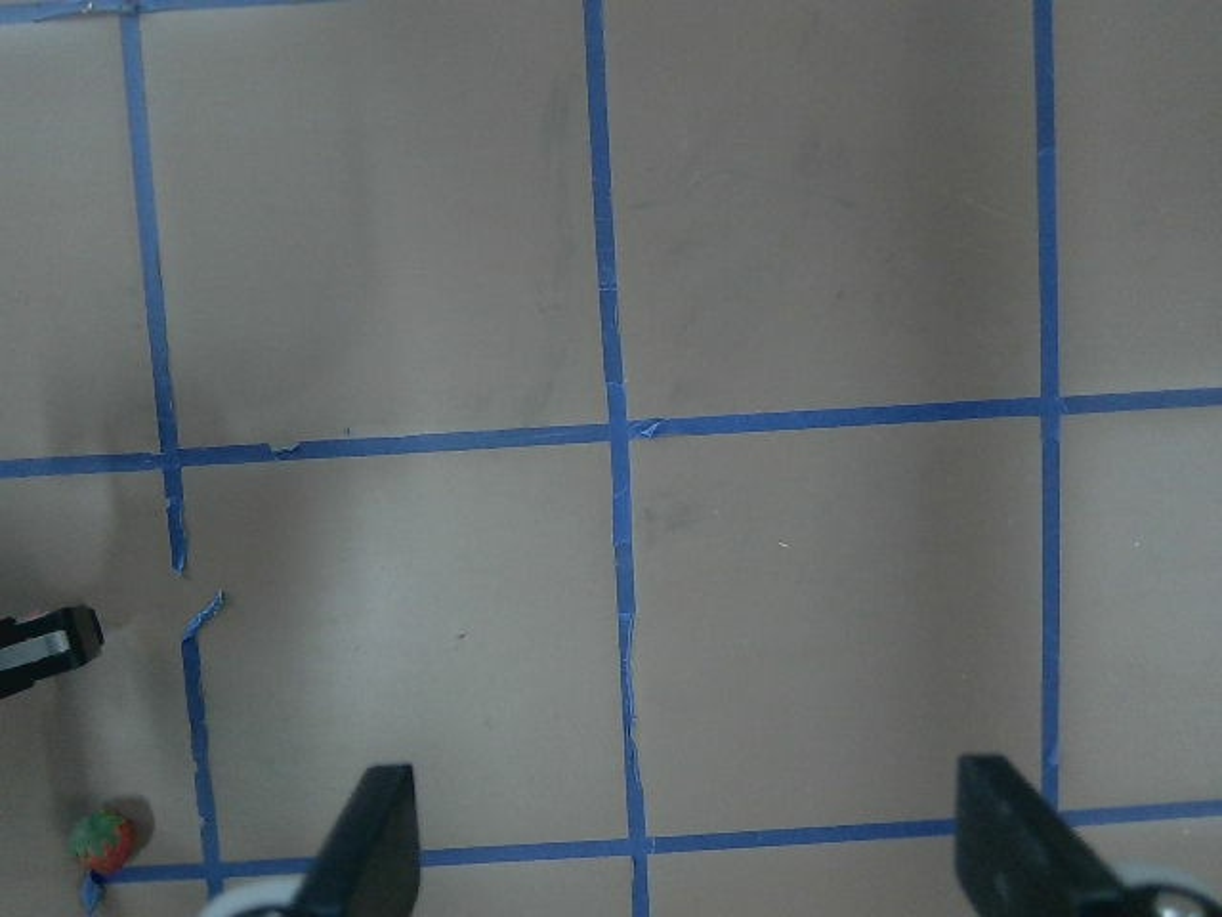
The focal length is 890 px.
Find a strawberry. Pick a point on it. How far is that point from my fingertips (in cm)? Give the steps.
Where the fingertips would meet: at (681, 780), depth ≈ 16.0 cm
Strawberry: at (104, 839), depth ≈ 47.8 cm
Forward = object depth - fingertip depth = 47.8 - 16.0 = 31.8 cm
Right of the fingertips ≈ -28.9 cm
Down from the fingertips ≈ 14.7 cm
Straight-line distance = √(forward² + right² + down²) = √(31.8² + (-28.9)² + 14.7²) = 45.4 cm
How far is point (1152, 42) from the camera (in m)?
0.46
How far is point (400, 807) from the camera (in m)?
0.14
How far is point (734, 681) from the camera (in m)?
0.50
